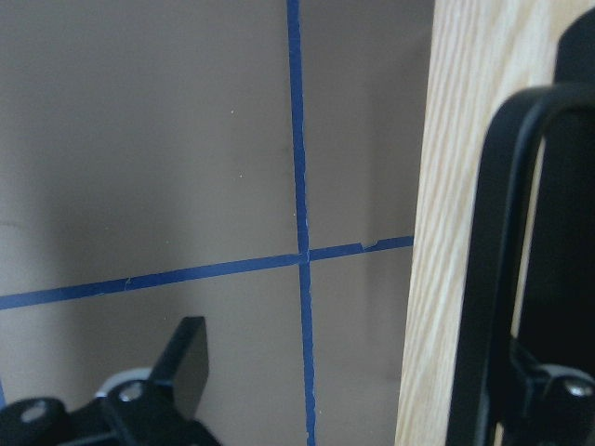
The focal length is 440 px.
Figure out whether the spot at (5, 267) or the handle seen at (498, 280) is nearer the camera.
The handle seen at (498, 280).
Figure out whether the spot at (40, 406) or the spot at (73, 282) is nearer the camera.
The spot at (40, 406).
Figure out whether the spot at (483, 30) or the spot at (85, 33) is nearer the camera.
The spot at (483, 30).
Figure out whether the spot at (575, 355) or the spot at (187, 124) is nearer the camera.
The spot at (575, 355).
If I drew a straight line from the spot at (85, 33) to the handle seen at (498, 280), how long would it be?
28.9 cm.
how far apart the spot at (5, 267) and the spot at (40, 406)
24.9 cm.
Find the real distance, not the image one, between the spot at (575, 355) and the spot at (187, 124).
26.7 cm.
